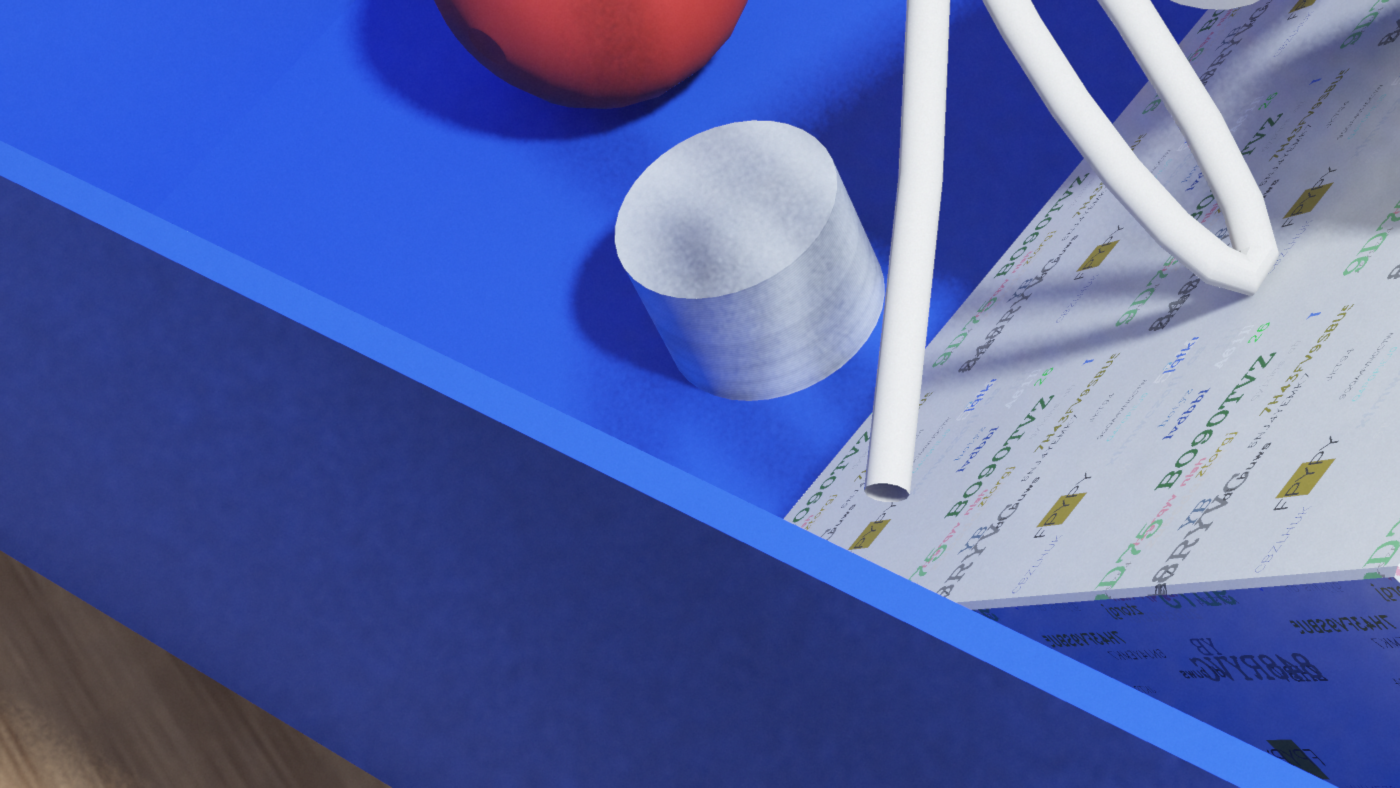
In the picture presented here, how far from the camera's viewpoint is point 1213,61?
556 millimetres

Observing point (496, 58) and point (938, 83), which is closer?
point (938, 83)

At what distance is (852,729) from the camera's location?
403 mm

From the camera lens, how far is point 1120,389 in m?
0.469

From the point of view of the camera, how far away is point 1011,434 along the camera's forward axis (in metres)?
0.490

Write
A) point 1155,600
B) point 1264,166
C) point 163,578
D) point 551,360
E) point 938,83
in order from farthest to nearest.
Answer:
point 551,360 > point 163,578 > point 1264,166 > point 938,83 > point 1155,600

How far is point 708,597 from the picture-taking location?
400mm

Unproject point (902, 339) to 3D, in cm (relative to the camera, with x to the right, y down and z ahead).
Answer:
(2.6, -0.7, 44.4)

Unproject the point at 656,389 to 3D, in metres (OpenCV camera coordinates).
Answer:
(-0.008, -0.001, 0.630)

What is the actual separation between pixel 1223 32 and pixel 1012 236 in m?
0.073

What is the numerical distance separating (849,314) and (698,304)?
0.098 feet

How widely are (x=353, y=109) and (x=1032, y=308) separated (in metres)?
0.223

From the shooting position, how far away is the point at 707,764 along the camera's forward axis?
0.455m

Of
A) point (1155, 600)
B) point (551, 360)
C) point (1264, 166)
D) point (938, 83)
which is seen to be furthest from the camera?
point (551, 360)

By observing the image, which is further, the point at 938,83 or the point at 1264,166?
the point at 1264,166

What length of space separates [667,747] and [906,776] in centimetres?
6.5

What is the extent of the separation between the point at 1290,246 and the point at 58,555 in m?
0.265

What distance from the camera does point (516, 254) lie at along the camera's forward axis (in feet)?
2.183

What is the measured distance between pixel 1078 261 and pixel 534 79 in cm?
16.0

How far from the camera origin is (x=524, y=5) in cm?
64.0

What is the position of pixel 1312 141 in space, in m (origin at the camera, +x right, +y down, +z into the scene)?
(0.087, -0.036, 0.488)

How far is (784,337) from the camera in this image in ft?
1.995
